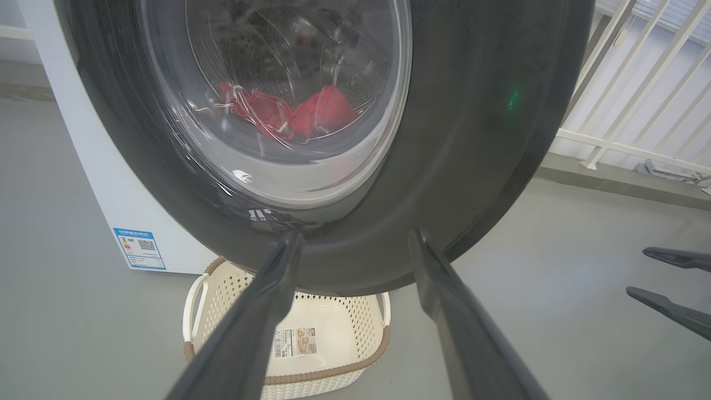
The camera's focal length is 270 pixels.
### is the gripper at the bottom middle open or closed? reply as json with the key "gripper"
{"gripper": "open"}

### What distance is the surface at column 319, row 373 from the camera at?
331 millimetres

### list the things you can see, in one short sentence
there's a washing machine, some red fabric, a cream basket, a blue and white label, white railings and dark gripper fingers.

### Identify the one closer to the camera: the point @ column 644, row 72 or the surface at column 201, row 303.
the surface at column 201, row 303

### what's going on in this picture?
a gripper is in front of a front-loading washing machine with something red inside, and a cream laundry basket sits on the grey floor below.

